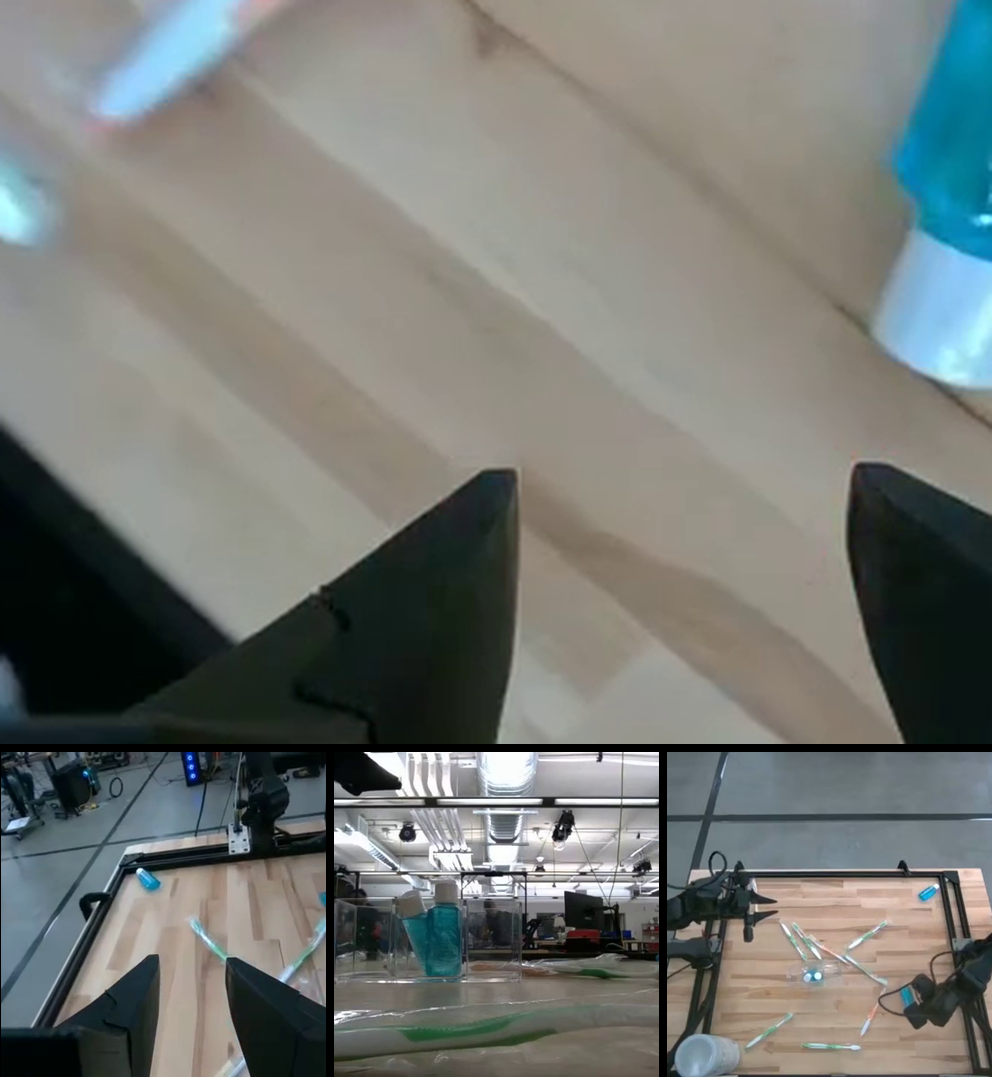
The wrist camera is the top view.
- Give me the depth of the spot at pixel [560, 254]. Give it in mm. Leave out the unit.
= 193
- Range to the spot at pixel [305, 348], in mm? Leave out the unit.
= 236
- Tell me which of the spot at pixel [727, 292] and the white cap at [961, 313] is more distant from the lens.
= spot at pixel [727, 292]
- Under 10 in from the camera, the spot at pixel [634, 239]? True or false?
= True
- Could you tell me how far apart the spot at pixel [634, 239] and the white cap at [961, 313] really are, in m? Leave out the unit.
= 0.065
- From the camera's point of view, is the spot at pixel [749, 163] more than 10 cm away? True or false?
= True
